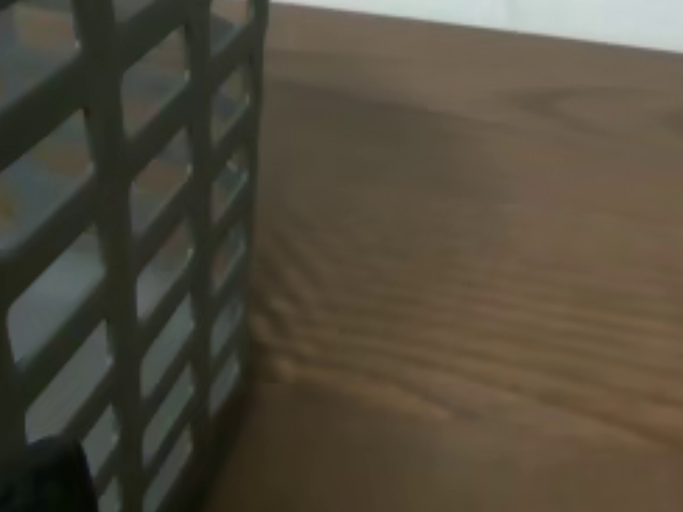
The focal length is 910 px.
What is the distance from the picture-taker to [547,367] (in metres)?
0.34

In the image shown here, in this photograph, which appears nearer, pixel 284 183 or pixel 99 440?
pixel 99 440

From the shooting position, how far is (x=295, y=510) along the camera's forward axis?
11.69 inches

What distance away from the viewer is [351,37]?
1.897 feet

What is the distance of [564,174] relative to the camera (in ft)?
1.48

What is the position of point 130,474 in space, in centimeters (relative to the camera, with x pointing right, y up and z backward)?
(-4.5, -4.8, -22.0)

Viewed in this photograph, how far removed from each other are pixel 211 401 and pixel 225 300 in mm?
31

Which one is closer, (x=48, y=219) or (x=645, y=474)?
(x=48, y=219)

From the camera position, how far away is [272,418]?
1.075ft

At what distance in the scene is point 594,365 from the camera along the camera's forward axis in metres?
0.34

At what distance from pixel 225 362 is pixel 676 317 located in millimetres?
193

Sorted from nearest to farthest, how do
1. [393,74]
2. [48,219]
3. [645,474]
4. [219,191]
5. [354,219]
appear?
1. [48,219]
2. [219,191]
3. [645,474]
4. [354,219]
5. [393,74]

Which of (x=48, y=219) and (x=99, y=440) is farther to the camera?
(x=99, y=440)

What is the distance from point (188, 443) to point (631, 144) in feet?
1.01

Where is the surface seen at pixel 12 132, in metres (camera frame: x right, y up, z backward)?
(-0.045, 0.018, -0.138)

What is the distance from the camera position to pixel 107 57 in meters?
0.16

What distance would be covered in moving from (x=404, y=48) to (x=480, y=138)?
4.50 inches

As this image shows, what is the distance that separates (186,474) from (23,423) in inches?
4.25

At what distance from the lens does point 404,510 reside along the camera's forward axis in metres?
0.29

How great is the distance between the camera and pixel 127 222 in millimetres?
178

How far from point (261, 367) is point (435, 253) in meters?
0.10

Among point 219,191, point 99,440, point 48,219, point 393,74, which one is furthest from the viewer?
point 393,74

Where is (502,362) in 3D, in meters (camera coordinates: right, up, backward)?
(0.062, -0.040, -0.345)
